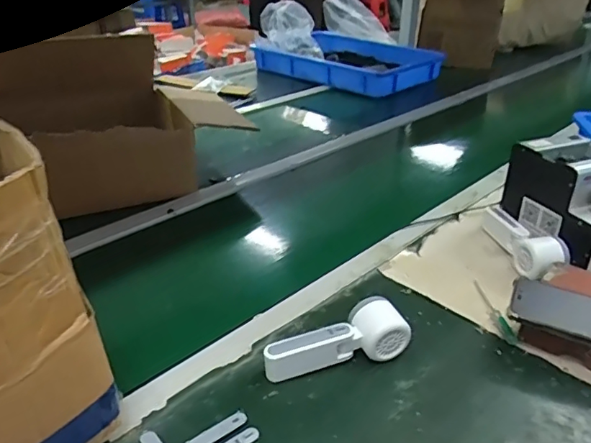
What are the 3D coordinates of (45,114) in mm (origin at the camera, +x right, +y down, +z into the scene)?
(-525, -225, 1092)

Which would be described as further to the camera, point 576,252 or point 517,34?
point 517,34

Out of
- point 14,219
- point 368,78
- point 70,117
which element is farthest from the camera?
point 368,78

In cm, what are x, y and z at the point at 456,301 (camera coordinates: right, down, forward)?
(21.8, 10.9, 70.2)

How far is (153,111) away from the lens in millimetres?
1120

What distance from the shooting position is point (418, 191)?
189.0cm

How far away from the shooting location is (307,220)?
2.413 meters

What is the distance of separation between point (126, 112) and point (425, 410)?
2.886ft

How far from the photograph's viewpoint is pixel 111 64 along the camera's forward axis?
106.0cm

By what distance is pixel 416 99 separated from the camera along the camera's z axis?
5.626 feet

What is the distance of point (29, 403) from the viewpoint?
15.97 inches

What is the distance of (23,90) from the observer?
1.054m

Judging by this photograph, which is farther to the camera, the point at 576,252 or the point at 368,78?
the point at 368,78

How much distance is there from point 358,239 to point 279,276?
53.7cm

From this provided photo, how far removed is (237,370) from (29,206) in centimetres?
30.1

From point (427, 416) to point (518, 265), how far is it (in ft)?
1.045

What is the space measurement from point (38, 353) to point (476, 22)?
5.398 ft

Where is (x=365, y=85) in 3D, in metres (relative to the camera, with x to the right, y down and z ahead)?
(0.199, -0.389, 1.479)

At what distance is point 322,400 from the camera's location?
0.548m

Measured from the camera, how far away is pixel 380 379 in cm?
57.9

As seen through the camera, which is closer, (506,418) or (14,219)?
(14,219)

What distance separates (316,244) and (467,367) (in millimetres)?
1850

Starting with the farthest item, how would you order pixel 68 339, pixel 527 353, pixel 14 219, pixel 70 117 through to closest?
pixel 70 117 > pixel 527 353 > pixel 68 339 > pixel 14 219
